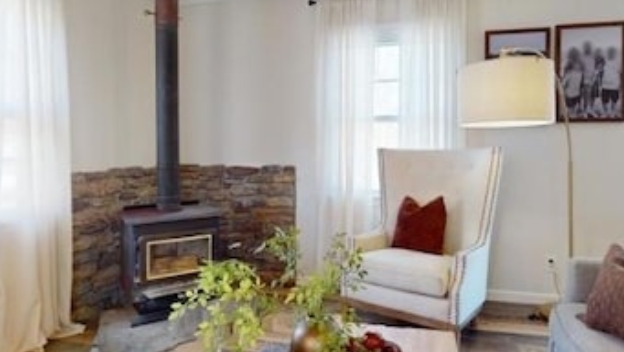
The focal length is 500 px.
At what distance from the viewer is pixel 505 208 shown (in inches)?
142

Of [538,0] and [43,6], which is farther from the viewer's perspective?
[538,0]

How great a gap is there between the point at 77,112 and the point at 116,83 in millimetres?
488

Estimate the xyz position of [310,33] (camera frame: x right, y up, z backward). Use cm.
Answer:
(-1, 111, -398)

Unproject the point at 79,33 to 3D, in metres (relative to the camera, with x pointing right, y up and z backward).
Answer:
(-1.51, 0.92, -3.29)

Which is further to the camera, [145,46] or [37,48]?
[145,46]

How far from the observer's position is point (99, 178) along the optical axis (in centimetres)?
344

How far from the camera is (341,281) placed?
1.44 m

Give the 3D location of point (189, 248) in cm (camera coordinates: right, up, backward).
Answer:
(-80, -48, -326)

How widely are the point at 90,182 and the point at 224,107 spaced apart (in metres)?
1.28

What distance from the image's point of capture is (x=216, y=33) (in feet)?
13.8

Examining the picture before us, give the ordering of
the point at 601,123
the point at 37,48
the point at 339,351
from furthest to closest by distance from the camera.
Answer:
the point at 601,123
the point at 37,48
the point at 339,351

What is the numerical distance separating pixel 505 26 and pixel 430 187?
50.1 inches

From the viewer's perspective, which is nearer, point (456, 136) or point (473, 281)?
point (473, 281)

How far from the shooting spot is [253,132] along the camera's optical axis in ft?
13.5

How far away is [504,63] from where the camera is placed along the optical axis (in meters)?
2.62

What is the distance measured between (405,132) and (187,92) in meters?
1.88

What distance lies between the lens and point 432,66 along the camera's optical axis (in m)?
3.59

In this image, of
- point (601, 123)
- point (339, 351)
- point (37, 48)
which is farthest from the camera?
point (601, 123)

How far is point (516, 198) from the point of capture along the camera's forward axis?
11.7 ft

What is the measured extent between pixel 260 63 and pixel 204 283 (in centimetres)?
308

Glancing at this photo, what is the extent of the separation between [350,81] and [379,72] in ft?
0.79

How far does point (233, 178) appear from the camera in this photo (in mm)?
4183
